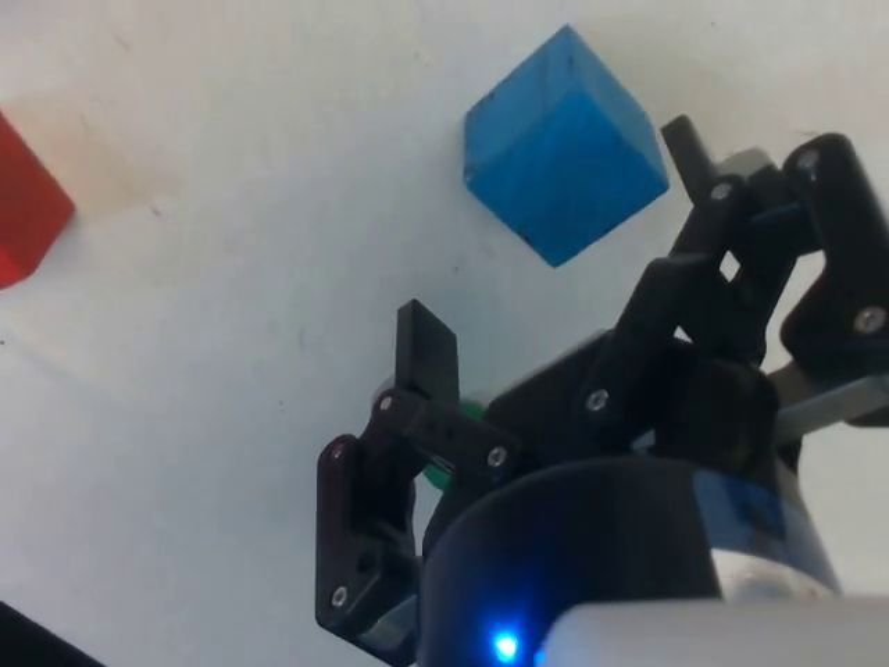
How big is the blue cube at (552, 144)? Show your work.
Actual size ≈ 6.7 cm
Edges: (499, 83), (620, 223)
Size in the image = √((620 − 499)² + (223 − 83)²) = 185 px
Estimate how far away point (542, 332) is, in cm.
38.5
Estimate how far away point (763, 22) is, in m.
0.29
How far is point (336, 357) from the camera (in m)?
0.40
